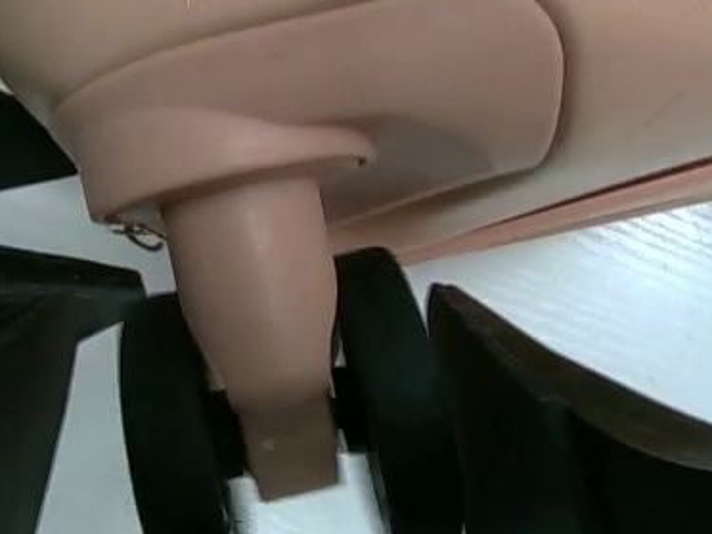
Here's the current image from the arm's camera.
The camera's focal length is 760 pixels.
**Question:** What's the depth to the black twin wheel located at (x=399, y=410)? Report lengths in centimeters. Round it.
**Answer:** 11

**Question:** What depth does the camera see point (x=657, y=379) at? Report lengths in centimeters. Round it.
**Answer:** 32

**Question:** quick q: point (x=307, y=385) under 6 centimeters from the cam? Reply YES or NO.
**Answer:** NO

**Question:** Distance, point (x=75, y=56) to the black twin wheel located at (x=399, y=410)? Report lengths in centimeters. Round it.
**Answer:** 7

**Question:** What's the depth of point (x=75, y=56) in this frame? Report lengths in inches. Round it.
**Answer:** 3

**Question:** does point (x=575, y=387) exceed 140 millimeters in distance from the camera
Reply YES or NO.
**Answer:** NO

